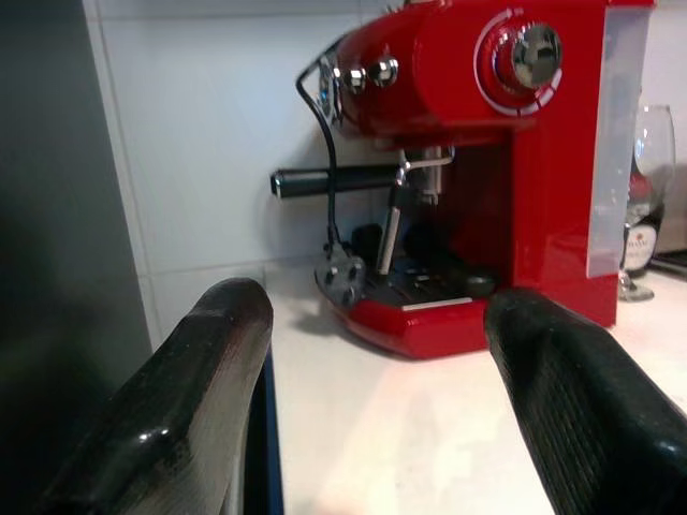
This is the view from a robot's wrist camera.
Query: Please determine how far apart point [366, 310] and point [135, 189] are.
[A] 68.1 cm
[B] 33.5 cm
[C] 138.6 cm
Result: [B] 33.5 cm
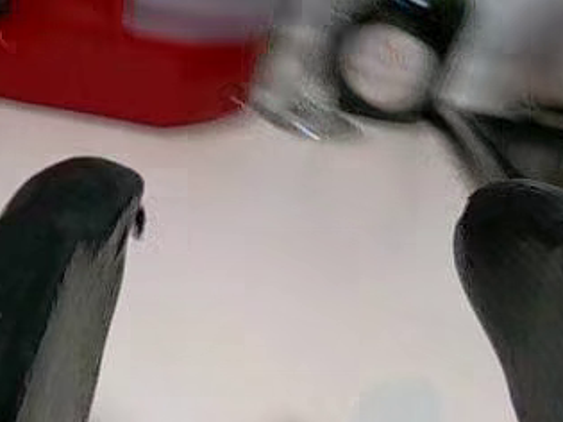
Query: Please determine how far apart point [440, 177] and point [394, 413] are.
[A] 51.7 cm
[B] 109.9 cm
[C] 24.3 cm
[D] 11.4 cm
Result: [C] 24.3 cm
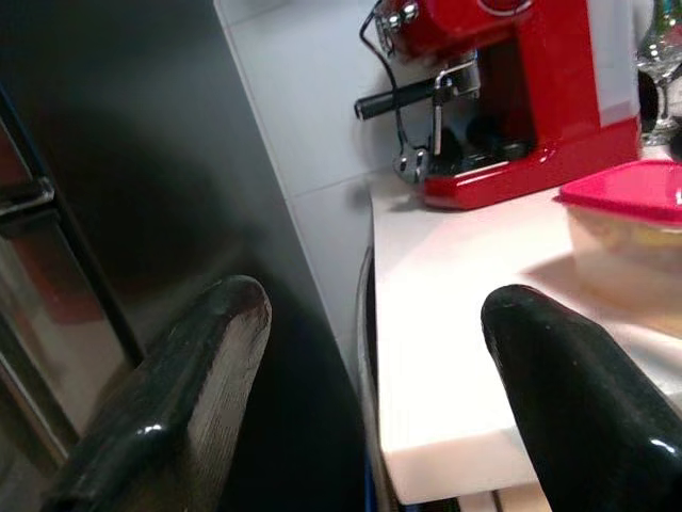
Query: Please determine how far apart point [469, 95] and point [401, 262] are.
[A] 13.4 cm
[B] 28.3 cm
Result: [B] 28.3 cm
